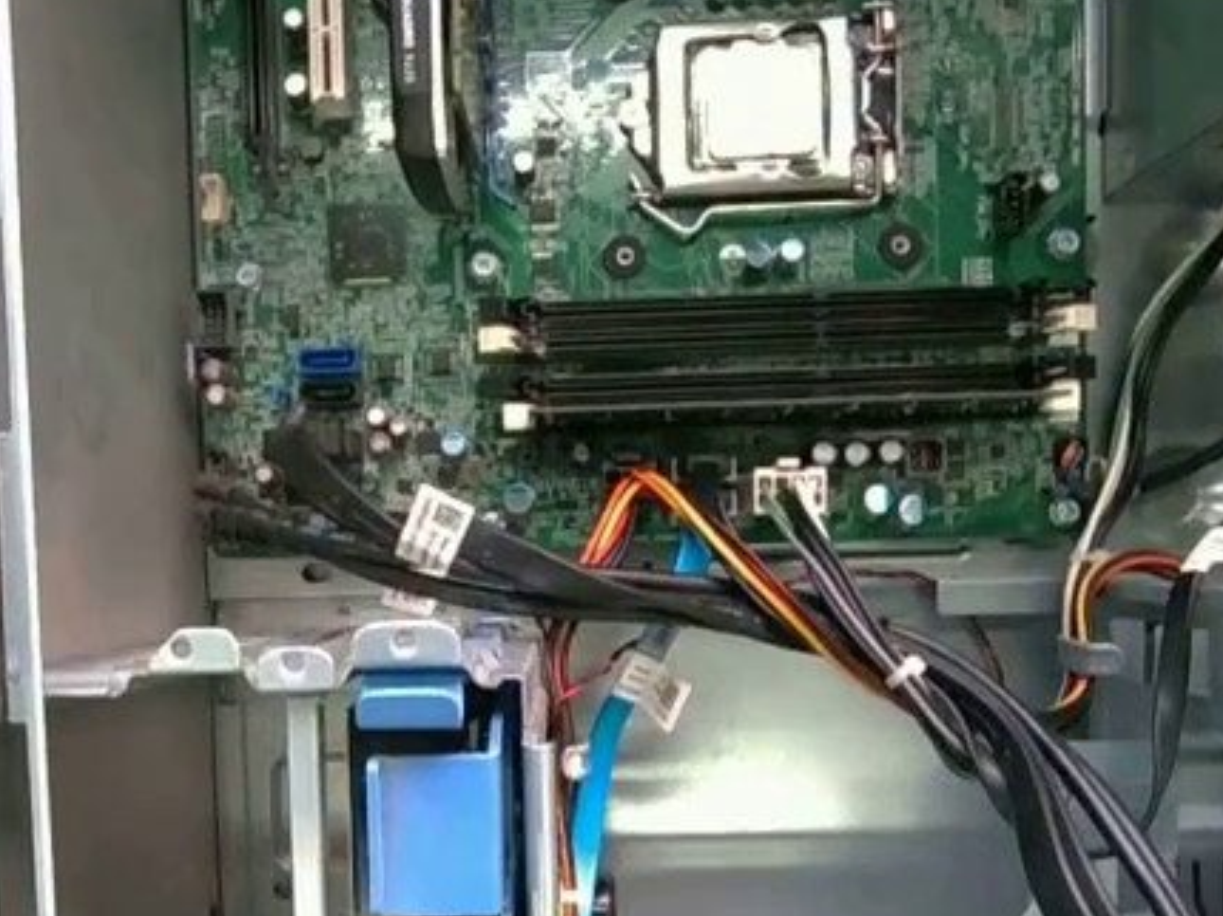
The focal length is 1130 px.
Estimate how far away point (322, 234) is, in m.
0.31
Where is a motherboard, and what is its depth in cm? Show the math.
Position in the image: (570, 206)
Endpoints: (197, 236), (1085, 236)
Size in pixels = 1085 - 197 = 888 px
Physical size ≈ 24.3 cm
Distance from the camera = focal length * physical size / size in pixels = 1130 * 24.3 / 888 = 30.9 cm
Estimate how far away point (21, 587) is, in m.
0.17
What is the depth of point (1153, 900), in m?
0.22
